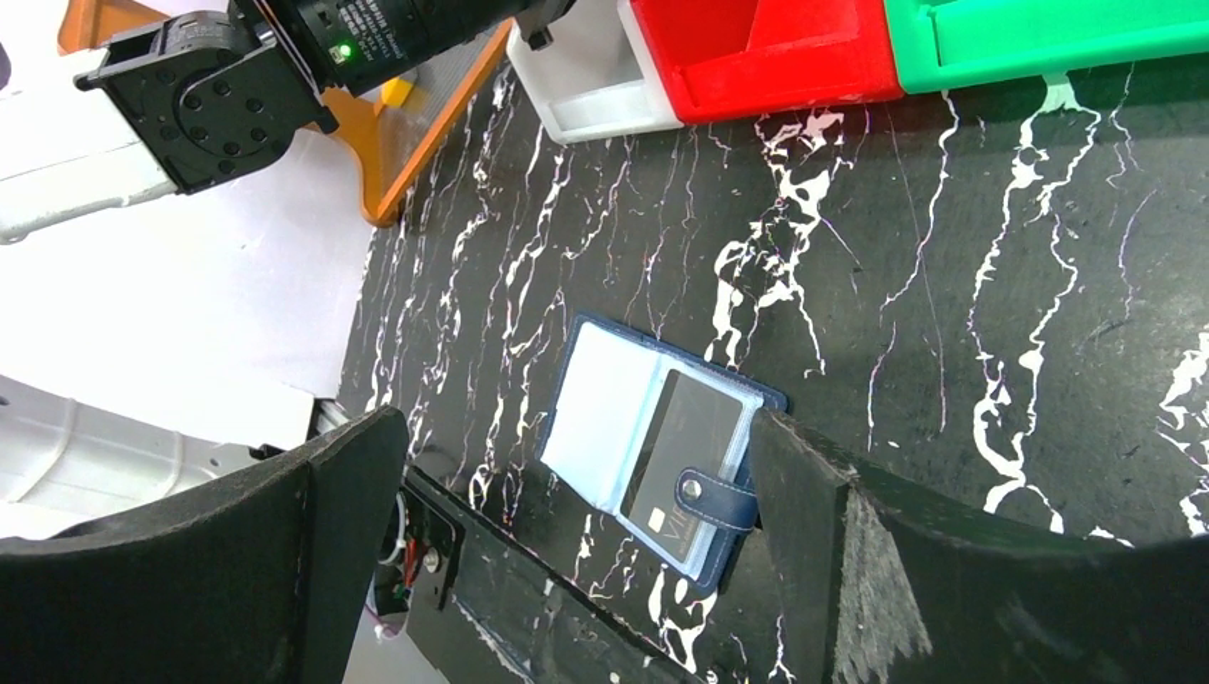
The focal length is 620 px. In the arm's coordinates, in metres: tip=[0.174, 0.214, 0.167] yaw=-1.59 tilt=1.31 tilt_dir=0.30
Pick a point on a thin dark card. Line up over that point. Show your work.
Thin dark card: at (695, 421)
Spot straight below the gripper: (883, 459)
Gap right in the picture: about -0.089 m
Gap up in the picture: about 0.026 m
Picture right, in the arm's axes = (cos(yaw), sin(yaw)) = (cos(-1.59), sin(-1.59)) = (-0.019, -1.000)
Picture up, in the arm's axes = (-sin(yaw), cos(yaw)) = (1.000, -0.019)
Move = gap right * picture right + gap up * picture up = -0.089 * (-0.019, -1.000) + 0.026 * (1.000, -0.019) = (0.028, 0.089) m
Goal = tip + move = (0.174, 0.214) + (0.028, 0.089) = (0.202, 0.303) m
Distance to move = sqrt(0.028^2 + 0.089^2) = 0.093 m
Lined up before the move (within 0.02 m)? 0.093 >= 0.02, so no
